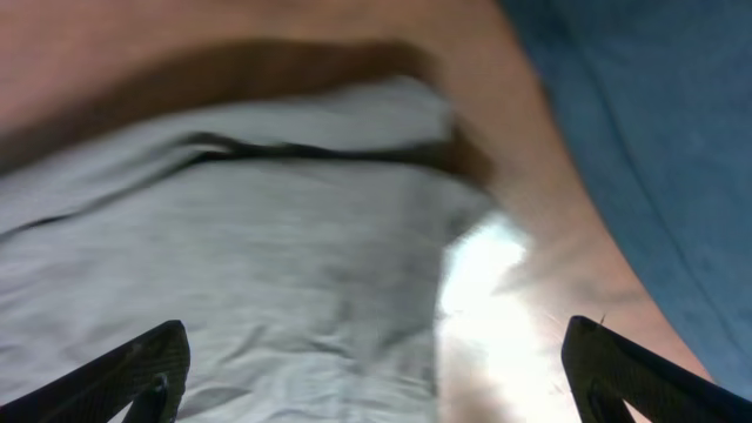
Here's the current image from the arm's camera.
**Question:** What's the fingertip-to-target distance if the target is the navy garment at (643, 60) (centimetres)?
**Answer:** 19.4

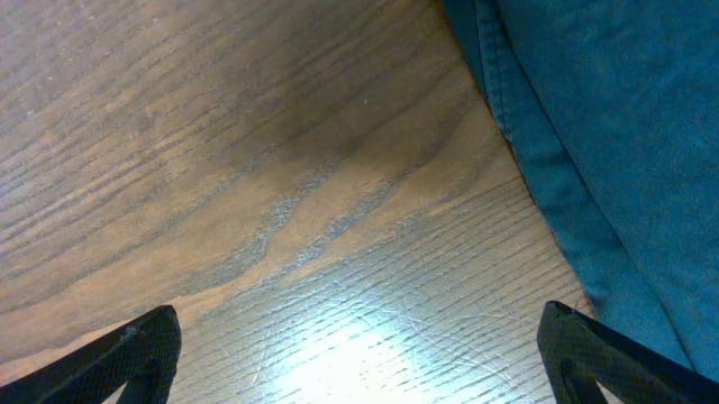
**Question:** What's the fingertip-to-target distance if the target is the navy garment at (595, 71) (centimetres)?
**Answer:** 14.8

